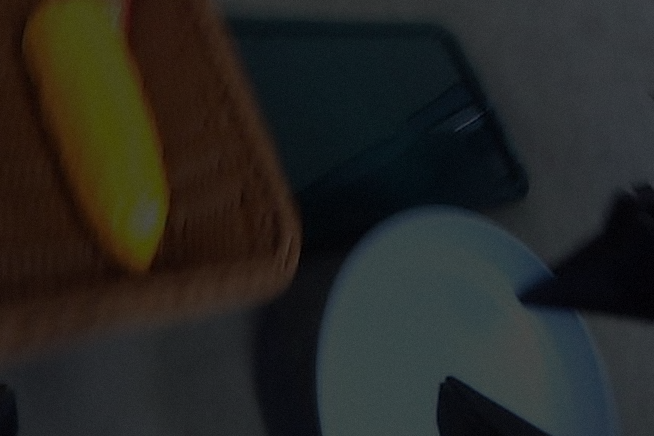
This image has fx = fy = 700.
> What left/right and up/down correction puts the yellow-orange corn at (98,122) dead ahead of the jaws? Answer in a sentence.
Depth aside, aligning with the yellow-orange corn at (98,122) needs a move of 6.2 centimeters to the left and 0.4 centimeters up.
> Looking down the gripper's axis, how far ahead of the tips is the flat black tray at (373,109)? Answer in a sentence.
The along-axis distance from the fingertips to the flat black tray at (373,109) works out to 39.4 centimeters.
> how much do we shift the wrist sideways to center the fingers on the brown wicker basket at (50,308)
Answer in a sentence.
The TCP must translate sideways to align with the brown wicker basket at (50,308), by 6.9 centimeters to the left.
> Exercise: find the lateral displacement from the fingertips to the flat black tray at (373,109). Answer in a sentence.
The horizontal offset in the image from the tool tip to the flat black tray at (373,109) is 10.1 centimeters to the right.
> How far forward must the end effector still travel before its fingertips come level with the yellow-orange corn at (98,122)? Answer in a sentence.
The axial distance from the jaws to the yellow-orange corn at (98,122) is 21.7 centimeters.
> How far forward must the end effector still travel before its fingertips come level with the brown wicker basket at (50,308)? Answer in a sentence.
The forward distance from the fingertips along the gripper's axis to the brown wicker basket at (50,308) is 13.4 centimeters.
